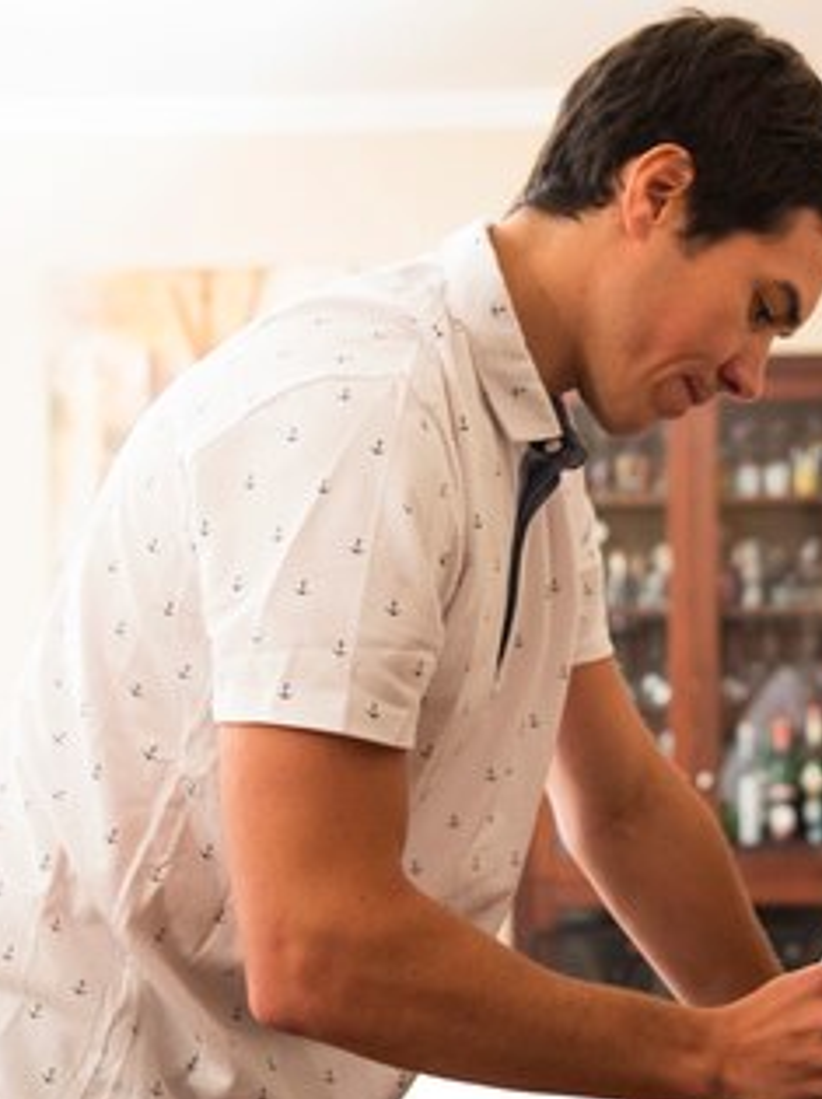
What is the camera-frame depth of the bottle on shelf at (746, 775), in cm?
593.4
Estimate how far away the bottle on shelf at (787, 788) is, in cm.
593.4
